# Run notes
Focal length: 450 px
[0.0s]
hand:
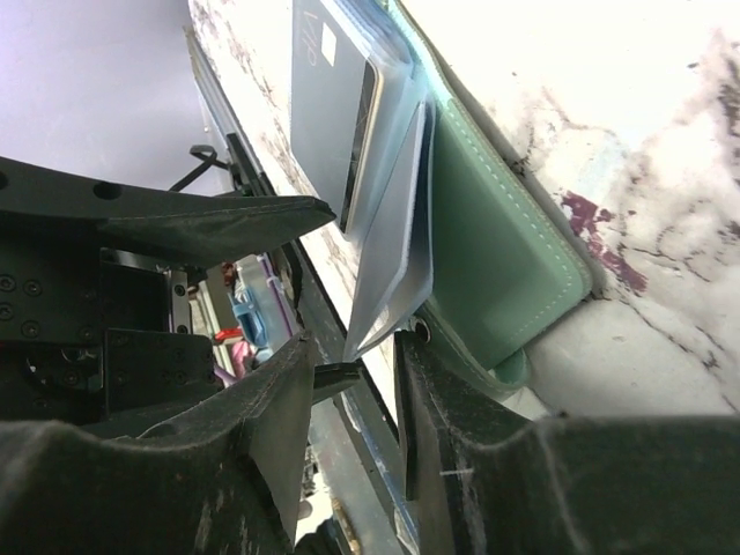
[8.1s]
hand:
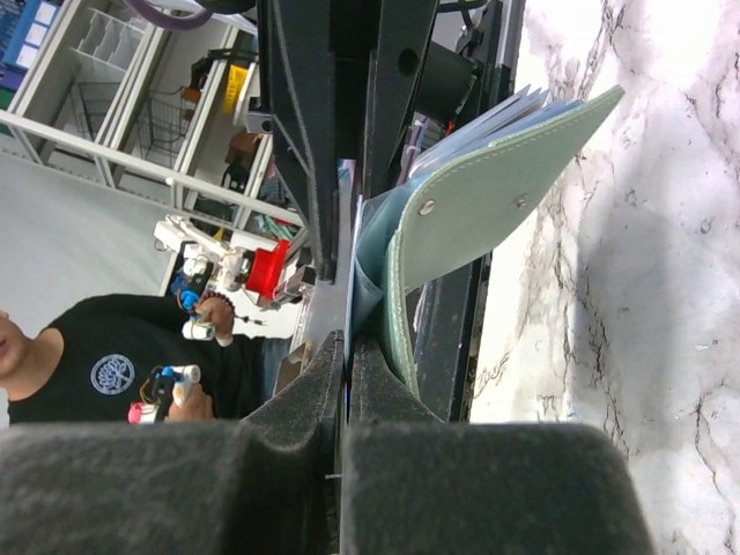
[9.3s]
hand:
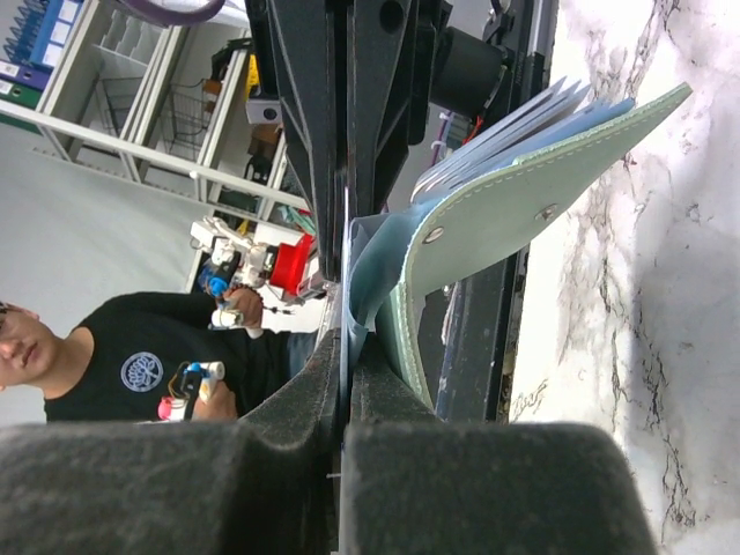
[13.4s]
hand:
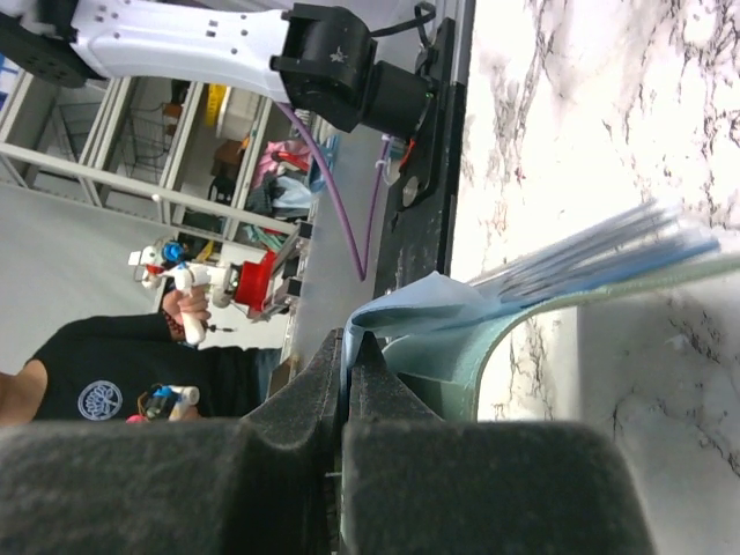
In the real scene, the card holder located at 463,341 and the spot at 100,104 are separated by 246 centimetres, point to point.
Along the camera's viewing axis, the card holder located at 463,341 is 15 centimetres out.
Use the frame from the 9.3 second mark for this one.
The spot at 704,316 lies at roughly 18 centimetres from the camera.
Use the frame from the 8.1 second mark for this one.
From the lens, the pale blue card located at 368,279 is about 13 centimetres away.
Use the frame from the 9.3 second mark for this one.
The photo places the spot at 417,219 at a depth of 13 centimetres.
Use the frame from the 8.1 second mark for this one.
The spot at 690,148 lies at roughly 20 centimetres from the camera.
